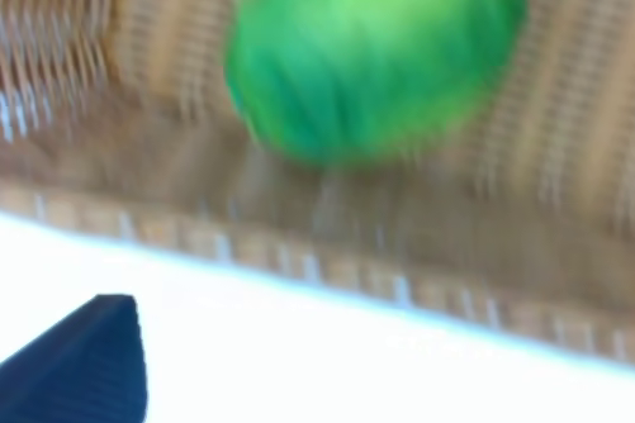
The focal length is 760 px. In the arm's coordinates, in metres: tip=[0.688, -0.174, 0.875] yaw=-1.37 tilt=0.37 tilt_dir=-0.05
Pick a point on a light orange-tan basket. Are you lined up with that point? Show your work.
Light orange-tan basket: at (633, 13)
Going straight down, the gripper lands at: (390, 237)
Gap right in the image ≈ 0.085 m
Gap up in the image ≈ 0.065 m
Image right, in the arm's axes = (cos(yaw), sin(yaw)) = (cos(-1.37), sin(-1.37)) = (0.199, -0.980)
Image up, in the arm's axes = (-sin(yaw), cos(yaw)) = (0.980, 0.199)
Move = gap right * image right + gap up * image up = 0.085 * (0.199, -0.980) + 0.065 * (0.980, 0.199) = (0.081, -0.070) m
New position = tip + move = (0.688, -0.174) + (0.081, -0.070) = (0.769, -0.244) m
Distance to move = sqrt(0.081^2 + (-0.070)^2) = 0.107 m
Lined up (within 0.02 m)? 0.107 >= 0.02, so no
